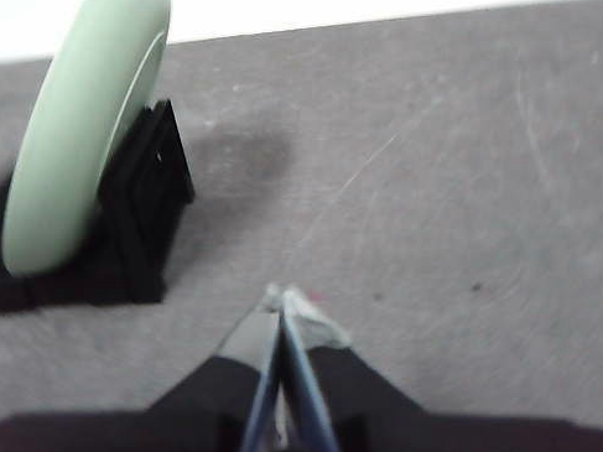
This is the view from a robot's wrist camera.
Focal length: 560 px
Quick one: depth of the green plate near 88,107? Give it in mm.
242
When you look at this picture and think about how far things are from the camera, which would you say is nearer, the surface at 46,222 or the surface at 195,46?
surface at 46,222
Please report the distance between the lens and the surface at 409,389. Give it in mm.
259
